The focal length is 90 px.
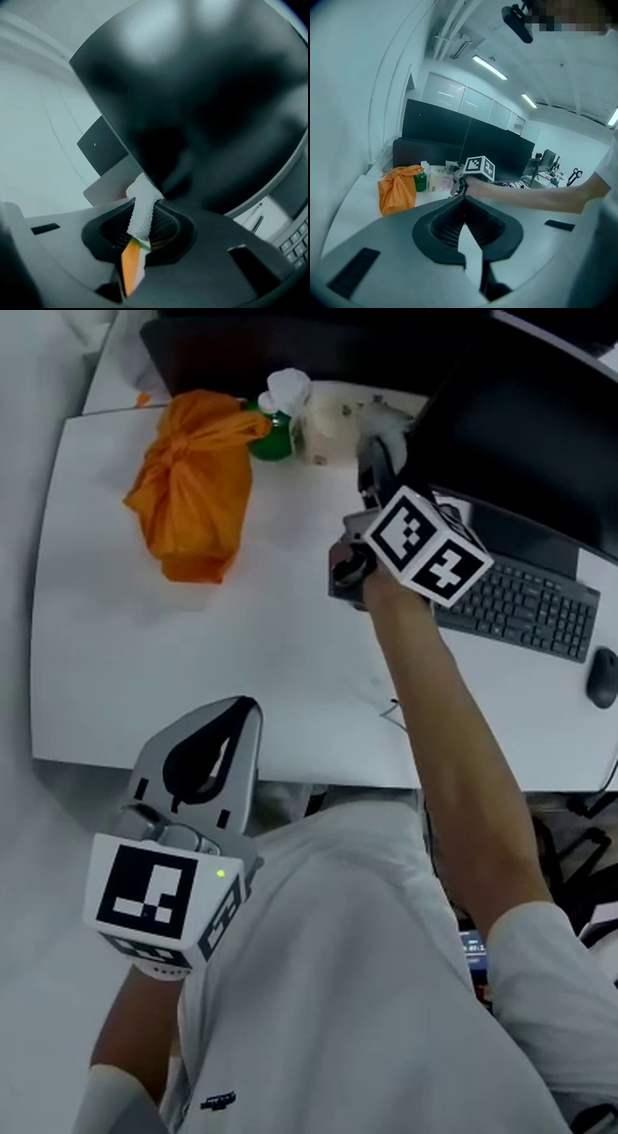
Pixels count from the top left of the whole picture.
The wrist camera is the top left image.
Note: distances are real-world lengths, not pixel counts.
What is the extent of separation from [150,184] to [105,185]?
208mm

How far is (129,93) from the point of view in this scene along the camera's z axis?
0.226ft

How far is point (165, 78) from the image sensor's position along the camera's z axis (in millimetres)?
62

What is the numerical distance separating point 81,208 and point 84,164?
1.172 ft

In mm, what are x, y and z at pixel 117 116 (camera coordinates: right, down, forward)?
(-33, -35, 75)

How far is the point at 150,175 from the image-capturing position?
89 mm

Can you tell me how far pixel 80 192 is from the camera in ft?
1.504

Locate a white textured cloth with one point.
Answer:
(142,213)

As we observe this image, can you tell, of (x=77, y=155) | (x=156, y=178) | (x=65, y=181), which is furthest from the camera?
(x=77, y=155)

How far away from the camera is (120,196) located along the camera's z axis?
0.243m

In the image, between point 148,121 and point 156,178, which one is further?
point 156,178

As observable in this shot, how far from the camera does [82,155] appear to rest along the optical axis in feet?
2.125

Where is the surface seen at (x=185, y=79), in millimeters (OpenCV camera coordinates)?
(27, -60, 61)

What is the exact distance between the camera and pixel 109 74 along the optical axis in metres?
0.066

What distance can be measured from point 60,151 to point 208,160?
828 millimetres

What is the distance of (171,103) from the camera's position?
0.220 ft

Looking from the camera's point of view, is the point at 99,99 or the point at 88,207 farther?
the point at 88,207

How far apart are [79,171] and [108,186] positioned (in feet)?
1.690
